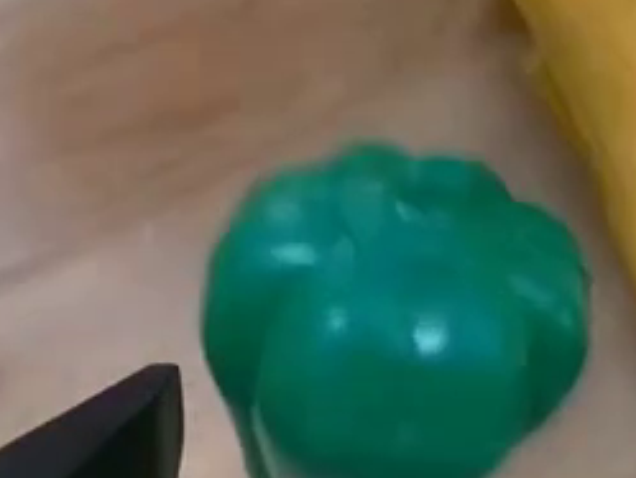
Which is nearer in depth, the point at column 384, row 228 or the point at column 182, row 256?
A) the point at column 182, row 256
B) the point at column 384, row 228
B)
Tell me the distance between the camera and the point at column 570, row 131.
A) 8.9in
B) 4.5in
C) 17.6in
B)
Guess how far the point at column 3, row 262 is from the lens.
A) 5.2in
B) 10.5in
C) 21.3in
A)
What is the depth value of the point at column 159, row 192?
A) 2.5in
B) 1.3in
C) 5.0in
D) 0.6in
C)
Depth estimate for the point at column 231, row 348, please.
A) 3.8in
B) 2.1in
A)
